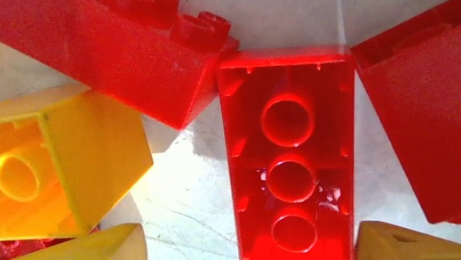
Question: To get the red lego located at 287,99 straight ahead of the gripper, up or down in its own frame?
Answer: up

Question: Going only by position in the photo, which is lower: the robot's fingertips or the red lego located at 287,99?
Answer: the robot's fingertips

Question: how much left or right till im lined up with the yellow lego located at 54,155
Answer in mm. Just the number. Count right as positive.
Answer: -44

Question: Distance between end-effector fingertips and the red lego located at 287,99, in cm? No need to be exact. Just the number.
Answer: 4

